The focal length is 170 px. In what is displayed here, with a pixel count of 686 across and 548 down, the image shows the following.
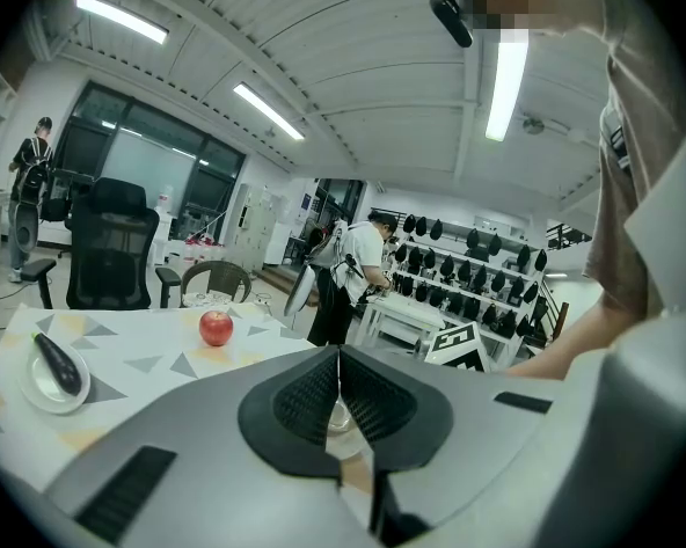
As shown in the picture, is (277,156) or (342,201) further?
(342,201)

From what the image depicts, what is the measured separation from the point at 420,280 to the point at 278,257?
326.8cm

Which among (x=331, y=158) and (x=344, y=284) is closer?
(x=344, y=284)

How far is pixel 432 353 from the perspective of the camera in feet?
0.592

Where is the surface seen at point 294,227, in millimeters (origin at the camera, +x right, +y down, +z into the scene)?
(-1372, -1321, 4761)

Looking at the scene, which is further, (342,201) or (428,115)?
(342,201)

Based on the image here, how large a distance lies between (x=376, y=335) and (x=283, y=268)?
2865 mm

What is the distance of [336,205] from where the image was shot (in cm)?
516.9

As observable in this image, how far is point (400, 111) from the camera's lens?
1594 millimetres

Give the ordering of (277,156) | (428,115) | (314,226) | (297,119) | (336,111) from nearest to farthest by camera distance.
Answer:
(428,115), (336,111), (297,119), (277,156), (314,226)

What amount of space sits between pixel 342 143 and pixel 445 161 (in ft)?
5.822

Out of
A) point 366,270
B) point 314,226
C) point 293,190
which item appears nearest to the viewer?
point 366,270

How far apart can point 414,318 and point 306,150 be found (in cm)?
369.0

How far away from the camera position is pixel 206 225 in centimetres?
303.1

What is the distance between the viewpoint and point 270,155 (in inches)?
130.72

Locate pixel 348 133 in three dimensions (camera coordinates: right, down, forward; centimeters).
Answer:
(10.3, -224.2, 231.3)

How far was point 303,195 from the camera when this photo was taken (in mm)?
4667

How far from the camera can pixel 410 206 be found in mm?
6114

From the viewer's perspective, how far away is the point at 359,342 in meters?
1.380

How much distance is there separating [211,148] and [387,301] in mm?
4181

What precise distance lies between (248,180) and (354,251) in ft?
11.328

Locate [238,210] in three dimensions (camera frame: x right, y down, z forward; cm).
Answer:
(-208.1, -125.0, 300.4)

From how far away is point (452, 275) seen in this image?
2.126 m
